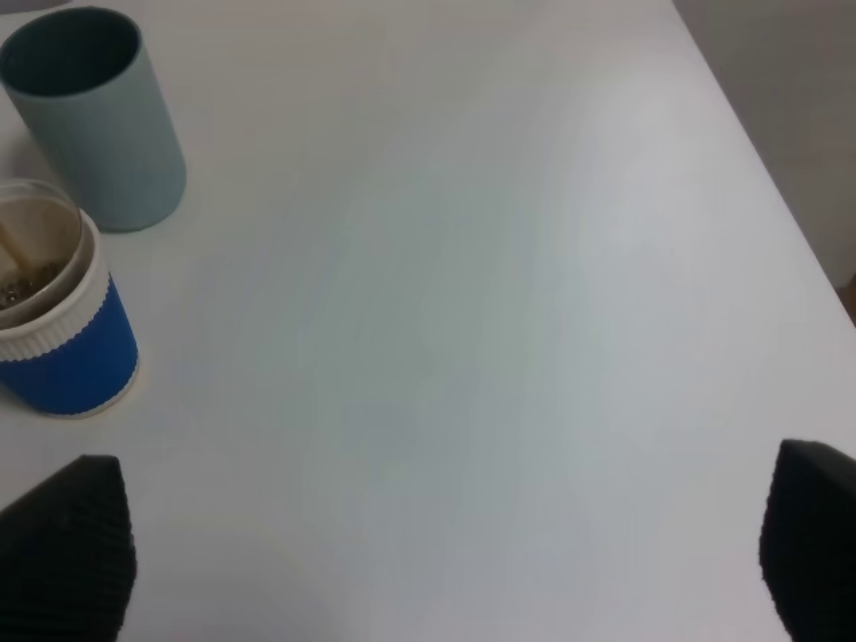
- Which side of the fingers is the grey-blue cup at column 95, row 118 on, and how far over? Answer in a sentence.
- The side offset from the fingertips to the grey-blue cup at column 95, row 118 works out to 0.160 m to the left.
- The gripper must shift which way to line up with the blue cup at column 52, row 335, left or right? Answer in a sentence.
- Horizontally, the blue cup at column 52, row 335 is offset from the gripper to the left.
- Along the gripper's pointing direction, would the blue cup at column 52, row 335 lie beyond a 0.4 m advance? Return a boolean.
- False
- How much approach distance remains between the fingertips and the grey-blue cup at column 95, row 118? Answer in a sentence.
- Along the gripper's pointing direction, the grey-blue cup at column 95, row 118 lies ahead of the fingertips by 0.297 m.
